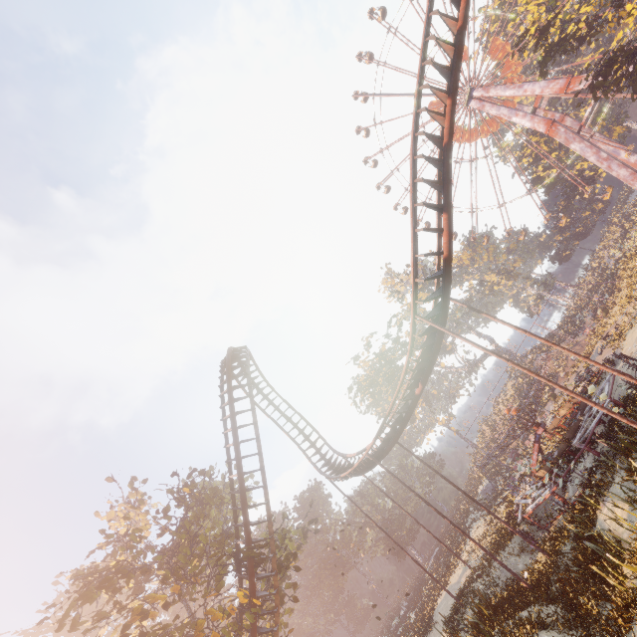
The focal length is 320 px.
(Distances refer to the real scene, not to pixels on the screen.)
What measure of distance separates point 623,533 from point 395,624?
47.9 metres

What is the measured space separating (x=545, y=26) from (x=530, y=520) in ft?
126

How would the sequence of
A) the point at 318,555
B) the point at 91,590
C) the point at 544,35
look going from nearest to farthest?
the point at 91,590, the point at 544,35, the point at 318,555

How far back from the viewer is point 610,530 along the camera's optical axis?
1197 centimetres

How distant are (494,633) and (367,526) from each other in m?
59.5

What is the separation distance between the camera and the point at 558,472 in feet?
69.8

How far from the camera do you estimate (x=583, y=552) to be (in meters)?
12.9

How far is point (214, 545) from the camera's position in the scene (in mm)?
20359

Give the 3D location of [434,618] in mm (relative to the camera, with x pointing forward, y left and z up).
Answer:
(26547, -9665, -25012)

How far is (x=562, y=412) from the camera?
2462cm

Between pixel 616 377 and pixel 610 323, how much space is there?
1568cm

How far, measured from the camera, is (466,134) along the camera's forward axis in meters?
48.7

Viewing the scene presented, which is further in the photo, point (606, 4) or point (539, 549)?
point (606, 4)

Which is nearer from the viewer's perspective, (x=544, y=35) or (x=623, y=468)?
(x=623, y=468)

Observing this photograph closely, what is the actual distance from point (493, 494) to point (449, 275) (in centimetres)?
3988

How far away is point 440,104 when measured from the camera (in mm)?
48938

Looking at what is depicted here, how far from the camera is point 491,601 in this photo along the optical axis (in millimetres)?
16188

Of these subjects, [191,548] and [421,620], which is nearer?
[191,548]

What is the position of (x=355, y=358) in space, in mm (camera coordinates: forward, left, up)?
(52594, -6163, -6656)

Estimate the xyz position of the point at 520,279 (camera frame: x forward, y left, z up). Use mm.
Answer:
(76375, -48331, 9428)

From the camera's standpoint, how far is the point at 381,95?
178 ft

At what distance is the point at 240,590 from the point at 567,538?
17143 mm

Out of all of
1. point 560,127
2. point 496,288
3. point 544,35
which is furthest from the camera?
point 496,288
